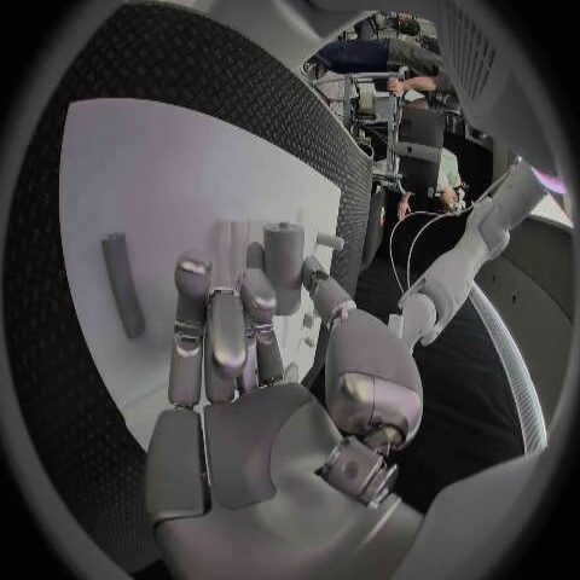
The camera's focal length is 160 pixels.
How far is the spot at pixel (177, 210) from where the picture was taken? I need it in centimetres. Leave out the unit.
9.2

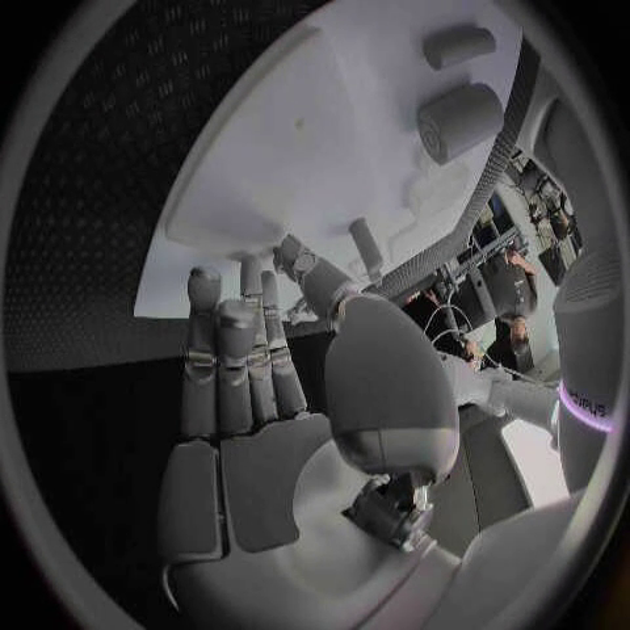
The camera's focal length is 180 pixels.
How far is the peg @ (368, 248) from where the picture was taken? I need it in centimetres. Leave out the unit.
13.4

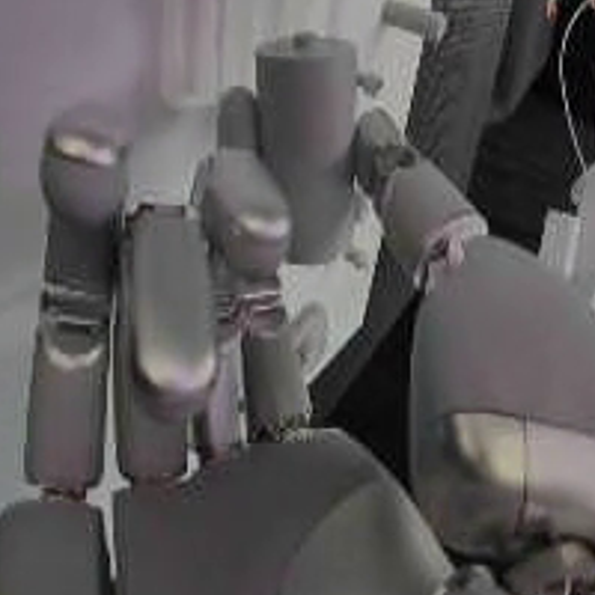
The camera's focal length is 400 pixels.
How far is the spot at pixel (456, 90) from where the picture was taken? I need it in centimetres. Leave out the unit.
45.6

